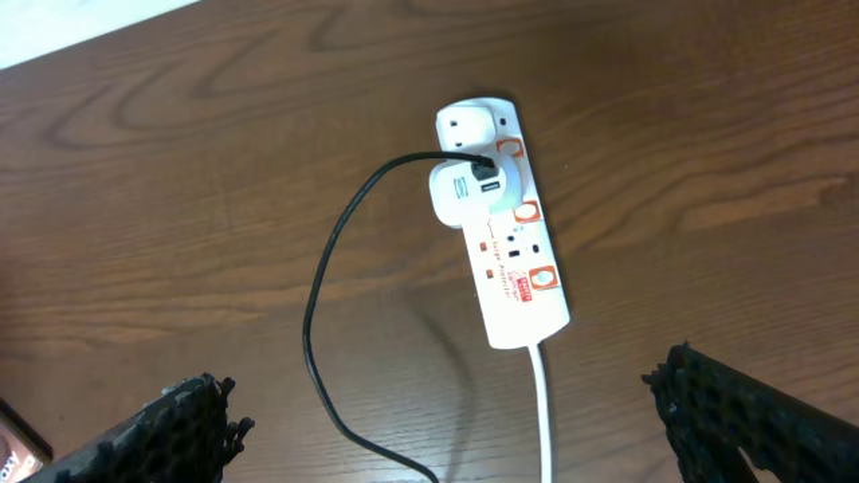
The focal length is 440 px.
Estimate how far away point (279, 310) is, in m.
0.406
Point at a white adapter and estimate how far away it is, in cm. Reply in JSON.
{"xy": [462, 195], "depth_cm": 33.1}
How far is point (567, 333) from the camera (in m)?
0.355
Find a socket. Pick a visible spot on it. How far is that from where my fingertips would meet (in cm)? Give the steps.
Where the fingertips would meet: at (424, 399), depth: about 9.5 cm
Socket: at (503, 230), depth: about 35.2 cm
Ahead = object depth - fingertip depth = 35.2 - 9.5 = 25.7 cm
Right of the fingertips: about 6.3 cm
Down from the fingertips: about -4.2 cm
Straight-line distance = sqrt(ahead^2 + right^2 + down^2) = sqrt(25.7^2 + 6.3^2 + (-4.2)^2) = 26.8 cm
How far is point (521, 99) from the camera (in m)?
0.387
